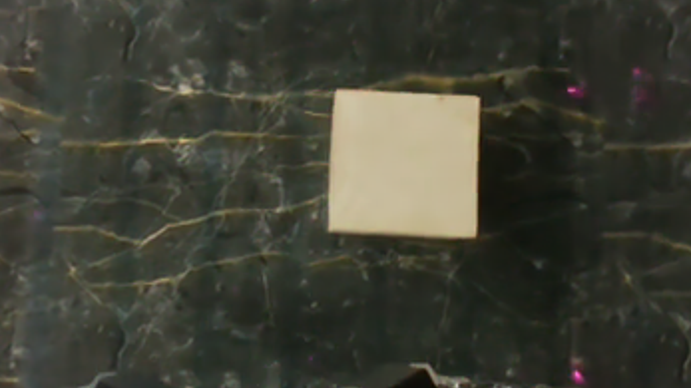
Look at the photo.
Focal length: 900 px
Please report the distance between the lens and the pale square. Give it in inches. 14.5 in
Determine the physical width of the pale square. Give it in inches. 2.4 in
